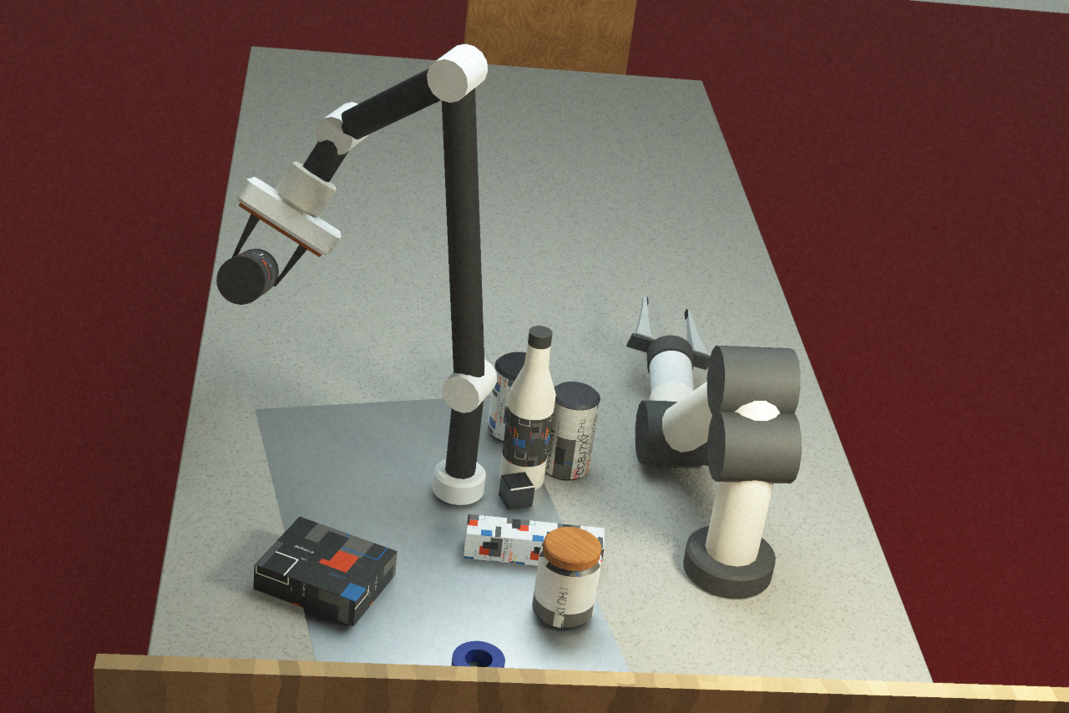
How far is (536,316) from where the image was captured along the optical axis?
2.718m

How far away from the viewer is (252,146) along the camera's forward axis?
10.227ft

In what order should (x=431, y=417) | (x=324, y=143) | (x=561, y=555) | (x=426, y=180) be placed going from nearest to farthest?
(x=561, y=555) → (x=324, y=143) → (x=431, y=417) → (x=426, y=180)

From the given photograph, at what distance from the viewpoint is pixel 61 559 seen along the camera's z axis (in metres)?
3.333

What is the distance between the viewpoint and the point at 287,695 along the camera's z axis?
1603 mm

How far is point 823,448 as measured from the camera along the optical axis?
2.492 m

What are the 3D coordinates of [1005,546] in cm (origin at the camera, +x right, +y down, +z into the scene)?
(100.0, 40.4, 371.2)

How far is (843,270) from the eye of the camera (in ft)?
15.441

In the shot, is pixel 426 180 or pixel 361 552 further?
pixel 426 180

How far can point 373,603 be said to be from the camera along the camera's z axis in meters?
2.097

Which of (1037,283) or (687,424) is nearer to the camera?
(687,424)

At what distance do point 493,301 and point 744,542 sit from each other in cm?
73.7

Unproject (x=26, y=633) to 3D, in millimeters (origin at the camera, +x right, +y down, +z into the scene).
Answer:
(-917, 499, 3150)

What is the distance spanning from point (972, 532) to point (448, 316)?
61.58 inches

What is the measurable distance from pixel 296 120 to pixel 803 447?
48.94 inches

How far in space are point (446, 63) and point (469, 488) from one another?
0.578 metres

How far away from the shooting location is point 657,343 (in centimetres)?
250.5
